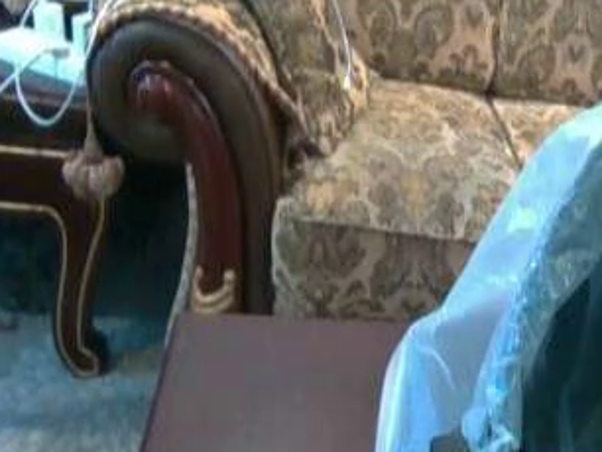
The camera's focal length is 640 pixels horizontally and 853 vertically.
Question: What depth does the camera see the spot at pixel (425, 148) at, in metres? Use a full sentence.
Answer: Relative to the camera, the spot at pixel (425, 148) sits at a depth of 1.346 m.

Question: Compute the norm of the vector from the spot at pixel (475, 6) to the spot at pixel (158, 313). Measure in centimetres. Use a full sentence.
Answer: A straight line from the spot at pixel (475, 6) to the spot at pixel (158, 313) would be 98.2 cm long.

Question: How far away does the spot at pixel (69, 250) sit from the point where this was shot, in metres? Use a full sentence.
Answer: The spot at pixel (69, 250) appears at a camera distance of 1.422 m.

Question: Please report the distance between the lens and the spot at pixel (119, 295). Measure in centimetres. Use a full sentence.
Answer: The depth of the spot at pixel (119, 295) is 164.6 cm.

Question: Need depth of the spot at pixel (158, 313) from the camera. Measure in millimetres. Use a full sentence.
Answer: The spot at pixel (158, 313) lies at roughly 1632 mm from the camera.

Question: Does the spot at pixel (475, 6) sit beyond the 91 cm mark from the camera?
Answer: yes

